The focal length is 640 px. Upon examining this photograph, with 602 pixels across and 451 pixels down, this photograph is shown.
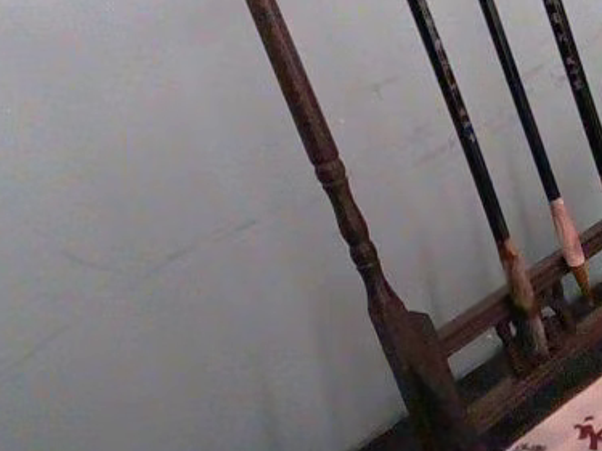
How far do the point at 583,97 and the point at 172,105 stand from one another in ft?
0.697

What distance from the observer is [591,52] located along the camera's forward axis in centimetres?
44.1

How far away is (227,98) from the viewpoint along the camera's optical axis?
14.30 inches

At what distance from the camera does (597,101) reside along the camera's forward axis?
0.452 meters

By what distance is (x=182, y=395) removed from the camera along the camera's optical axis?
39.3cm

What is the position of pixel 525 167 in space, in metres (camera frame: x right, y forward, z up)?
(0.159, 0.443, 0.041)

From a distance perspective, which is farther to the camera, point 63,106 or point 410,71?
point 410,71

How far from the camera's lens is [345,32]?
1.239 ft

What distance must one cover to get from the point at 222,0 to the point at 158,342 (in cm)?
20.2

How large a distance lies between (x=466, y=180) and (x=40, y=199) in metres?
0.268

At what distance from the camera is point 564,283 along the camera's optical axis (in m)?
0.333

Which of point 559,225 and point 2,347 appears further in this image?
point 2,347

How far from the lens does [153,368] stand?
0.384m

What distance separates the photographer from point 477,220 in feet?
1.442

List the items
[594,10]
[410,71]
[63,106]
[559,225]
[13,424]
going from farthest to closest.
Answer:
[594,10] → [410,71] → [13,424] → [63,106] → [559,225]

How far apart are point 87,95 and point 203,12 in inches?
3.07

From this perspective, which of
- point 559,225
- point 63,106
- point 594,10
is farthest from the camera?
point 594,10

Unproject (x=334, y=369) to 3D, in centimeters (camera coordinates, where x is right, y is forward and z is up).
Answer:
(2.3, 42.5, -9.6)

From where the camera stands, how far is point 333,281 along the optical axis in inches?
16.20

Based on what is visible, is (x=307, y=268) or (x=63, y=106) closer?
(x=63, y=106)

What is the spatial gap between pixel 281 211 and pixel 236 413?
0.439ft

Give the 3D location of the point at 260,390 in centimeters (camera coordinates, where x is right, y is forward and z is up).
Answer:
(-2.6, 41.1, -10.6)

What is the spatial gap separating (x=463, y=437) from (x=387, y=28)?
0.819 feet
